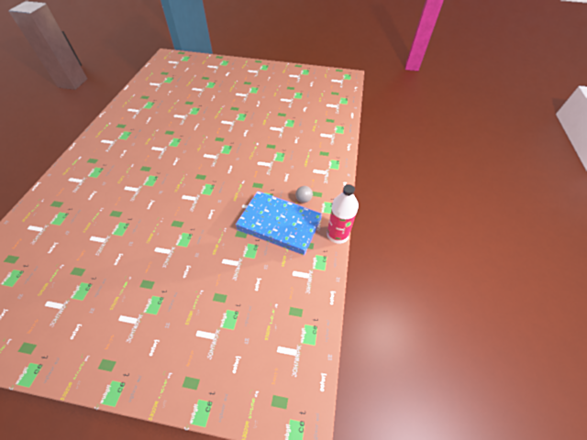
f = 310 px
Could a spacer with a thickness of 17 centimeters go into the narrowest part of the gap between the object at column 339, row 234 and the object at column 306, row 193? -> no
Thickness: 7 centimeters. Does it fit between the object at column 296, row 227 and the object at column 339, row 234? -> no
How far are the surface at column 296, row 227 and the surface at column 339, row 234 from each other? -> 13 centimeters
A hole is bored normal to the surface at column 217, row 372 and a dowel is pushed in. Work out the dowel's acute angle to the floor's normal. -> 0 deg
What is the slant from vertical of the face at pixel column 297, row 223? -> 90 deg
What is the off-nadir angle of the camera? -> 36 deg
